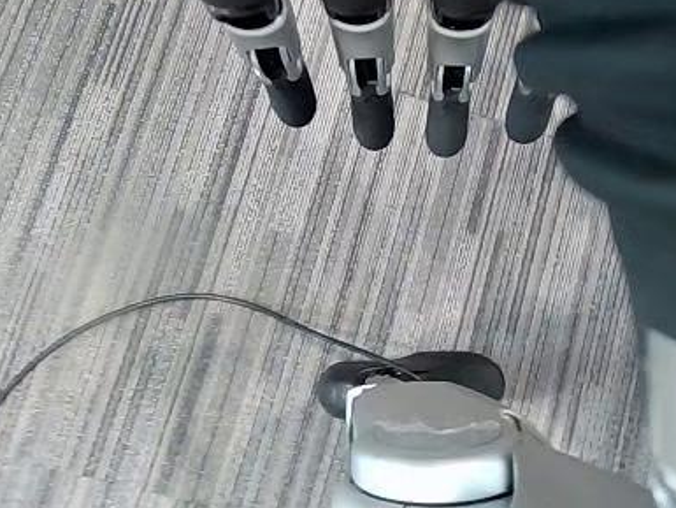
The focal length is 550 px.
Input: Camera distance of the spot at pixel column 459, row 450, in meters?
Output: 0.216m
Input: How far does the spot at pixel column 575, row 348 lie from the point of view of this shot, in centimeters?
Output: 50.3cm
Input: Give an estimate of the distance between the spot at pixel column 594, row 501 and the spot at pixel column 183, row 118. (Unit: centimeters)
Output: 48.2cm
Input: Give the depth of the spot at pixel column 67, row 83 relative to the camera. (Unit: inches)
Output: 21.5in
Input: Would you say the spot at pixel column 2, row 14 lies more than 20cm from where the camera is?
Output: Yep
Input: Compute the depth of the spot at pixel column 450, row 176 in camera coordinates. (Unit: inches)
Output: 20.6in
